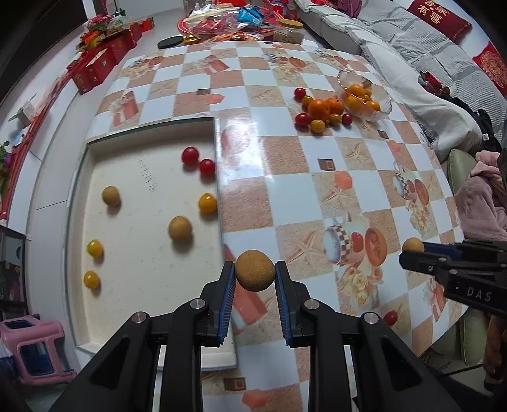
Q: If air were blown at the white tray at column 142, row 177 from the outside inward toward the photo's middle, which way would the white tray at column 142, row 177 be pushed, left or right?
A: right
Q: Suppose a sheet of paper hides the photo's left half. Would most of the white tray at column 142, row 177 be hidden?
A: yes
